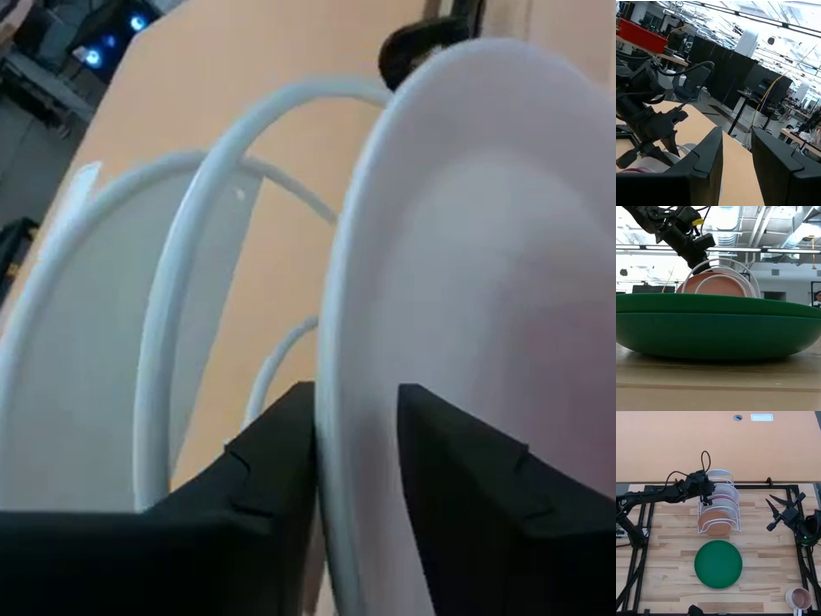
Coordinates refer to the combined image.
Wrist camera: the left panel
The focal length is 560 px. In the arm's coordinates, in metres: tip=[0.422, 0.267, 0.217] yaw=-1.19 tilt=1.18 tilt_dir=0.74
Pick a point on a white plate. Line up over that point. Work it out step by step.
White plate: pixel (493, 291)
Spot straight below the gripper: (361, 410)
Error right in the picture ≈ 0.018 m
Error up in the picture ≈ 0.053 m
Picture right, in the arm's axes = (cos(yaw), sin(yaw)) = (cos(-1.19), sin(-1.19)) = (0.372, -0.928)
Picture up, in the arm's axes = (-sin(yaw), cos(yaw)) = (0.928, 0.372)
Move = error right · picture right + error up · picture up = 0.018 · (0.372, -0.928) + 0.053 · (0.928, 0.372) = (0.056, 0.003) m
Goal = tip + move = (0.422, 0.267) + (0.056, 0.003) = (0.478, 0.270) m
Length of the move = √(0.056² + 0.003²) = 0.056 m
Lined up already (within 0.02 m)? 0.056 ≥ 0.02, so no
